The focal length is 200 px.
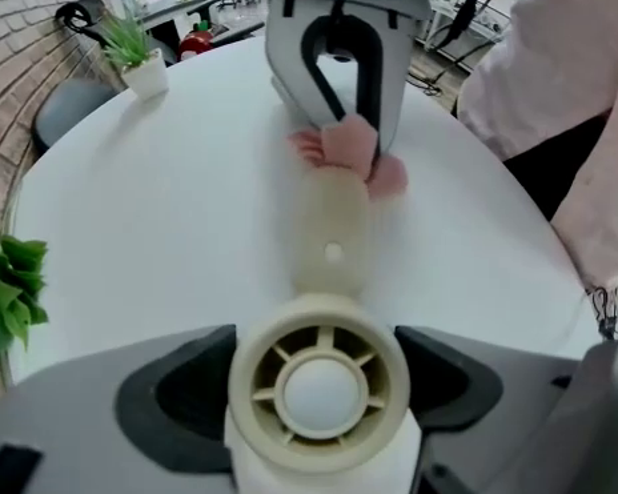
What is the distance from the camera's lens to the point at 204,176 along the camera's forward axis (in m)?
0.14

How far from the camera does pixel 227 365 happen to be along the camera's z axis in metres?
0.08

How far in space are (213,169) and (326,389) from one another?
15.6 cm

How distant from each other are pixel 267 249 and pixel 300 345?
60mm

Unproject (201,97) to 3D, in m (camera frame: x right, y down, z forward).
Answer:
(-0.118, -0.158, 0.167)

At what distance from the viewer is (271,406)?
0.246ft

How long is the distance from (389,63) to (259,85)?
14.8cm

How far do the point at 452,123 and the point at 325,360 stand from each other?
25.9 cm

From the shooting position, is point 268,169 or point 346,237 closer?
point 346,237

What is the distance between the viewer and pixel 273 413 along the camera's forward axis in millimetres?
75

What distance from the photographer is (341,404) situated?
7.1cm

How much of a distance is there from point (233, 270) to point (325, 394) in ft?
0.27

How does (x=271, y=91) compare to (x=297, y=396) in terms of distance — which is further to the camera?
(x=271, y=91)

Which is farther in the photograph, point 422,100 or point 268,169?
point 422,100

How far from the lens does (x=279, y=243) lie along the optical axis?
4.84 inches

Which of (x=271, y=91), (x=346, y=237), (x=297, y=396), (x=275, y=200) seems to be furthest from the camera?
(x=271, y=91)

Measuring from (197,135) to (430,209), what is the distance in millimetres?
206

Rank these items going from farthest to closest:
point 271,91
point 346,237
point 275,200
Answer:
1. point 271,91
2. point 275,200
3. point 346,237

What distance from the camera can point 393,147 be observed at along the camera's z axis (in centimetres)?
15.1

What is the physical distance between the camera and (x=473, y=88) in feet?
0.57

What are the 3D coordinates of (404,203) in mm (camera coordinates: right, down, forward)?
(70, -32, 135)

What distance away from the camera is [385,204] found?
13.4 centimetres

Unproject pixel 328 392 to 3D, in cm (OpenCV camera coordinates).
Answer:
(0.7, 5.9, 7.2)
